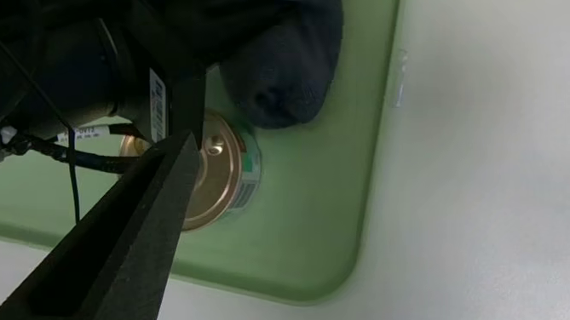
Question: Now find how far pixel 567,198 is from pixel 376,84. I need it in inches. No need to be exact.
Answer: roughly 5 in

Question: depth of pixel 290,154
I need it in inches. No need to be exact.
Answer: roughly 12 in

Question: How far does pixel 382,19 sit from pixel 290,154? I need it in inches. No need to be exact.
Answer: roughly 3 in

